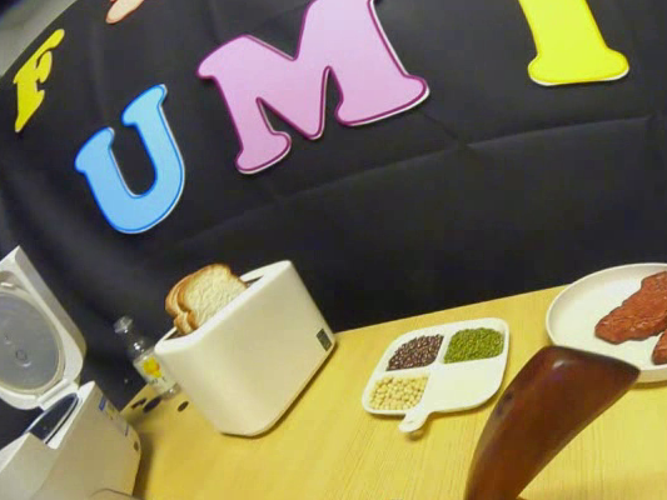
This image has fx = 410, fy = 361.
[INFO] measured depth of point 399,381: 40.9 centimeters.
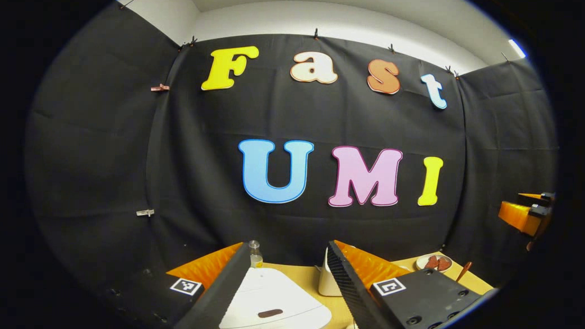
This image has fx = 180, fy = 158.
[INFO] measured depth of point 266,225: 75.6 centimeters.
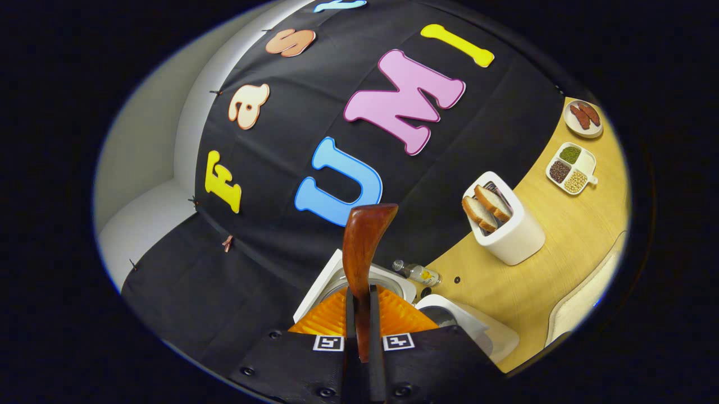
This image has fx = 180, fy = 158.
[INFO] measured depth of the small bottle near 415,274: 53.5 centimeters.
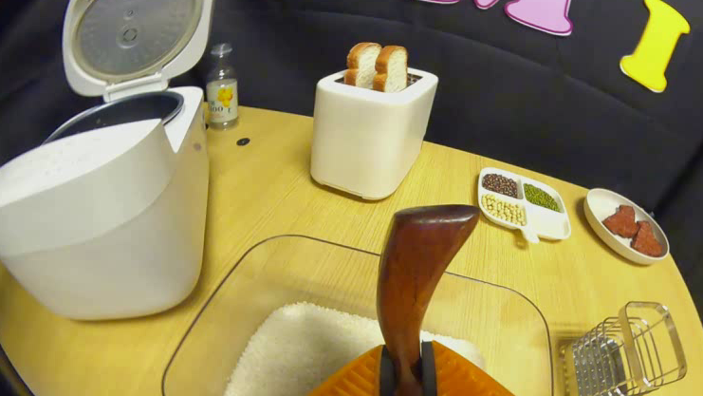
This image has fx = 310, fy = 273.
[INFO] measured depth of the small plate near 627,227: 37.1 centimeters.
